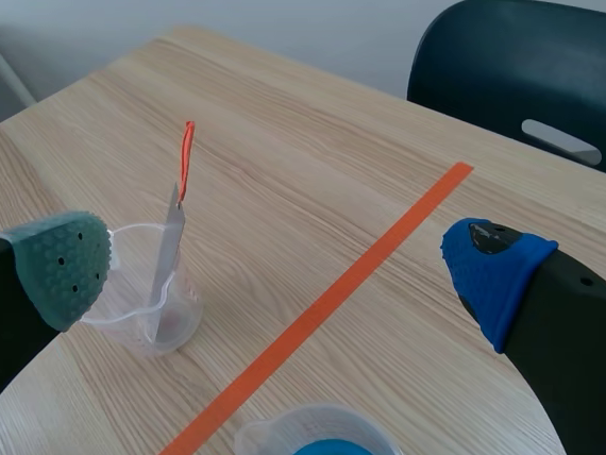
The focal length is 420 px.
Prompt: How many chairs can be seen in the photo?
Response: One chair can be seen, partly in view.

Prompt: Which is closer: the spot located at (x=166, y=254), pixel (x=36, y=309)?
Response: pixel (x=36, y=309)

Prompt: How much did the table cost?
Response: Can't tell from the photo.

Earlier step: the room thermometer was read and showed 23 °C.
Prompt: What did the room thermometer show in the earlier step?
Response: The room thermometer showed 23 °C.

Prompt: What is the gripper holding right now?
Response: The gripper isn't holding anything; its fingers are apart with nothing between them.

